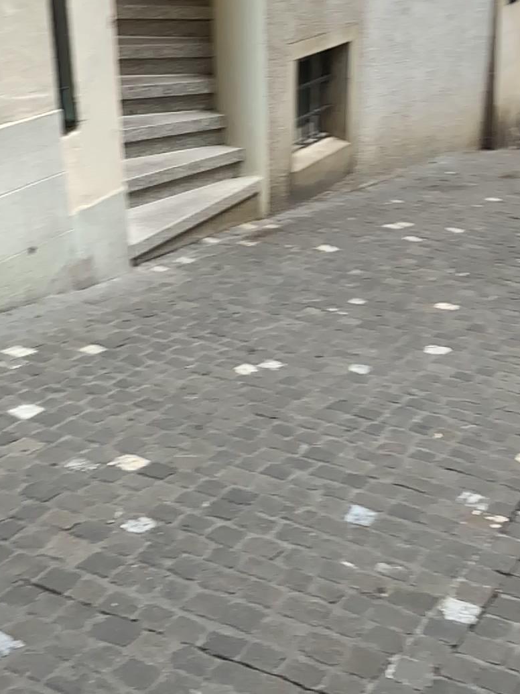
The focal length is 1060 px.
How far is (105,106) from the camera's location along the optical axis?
4.85 meters

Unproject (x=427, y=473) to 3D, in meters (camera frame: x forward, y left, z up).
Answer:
(3.39, -0.53, -0.40)

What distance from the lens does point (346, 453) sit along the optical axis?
3471 mm

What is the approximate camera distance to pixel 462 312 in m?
4.97

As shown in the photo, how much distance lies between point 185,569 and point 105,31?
9.58 ft

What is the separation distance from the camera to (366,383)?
13.3 ft

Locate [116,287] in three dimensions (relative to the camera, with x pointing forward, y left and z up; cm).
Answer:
(488, 66, 27)

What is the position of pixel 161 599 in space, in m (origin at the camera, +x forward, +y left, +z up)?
(2.60, 0.24, -0.62)

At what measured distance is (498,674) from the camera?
2414 millimetres

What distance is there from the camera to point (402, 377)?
4.15 meters

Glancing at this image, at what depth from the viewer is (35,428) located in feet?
11.3

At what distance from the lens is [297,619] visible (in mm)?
2570

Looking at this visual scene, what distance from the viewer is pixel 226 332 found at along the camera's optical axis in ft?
14.6
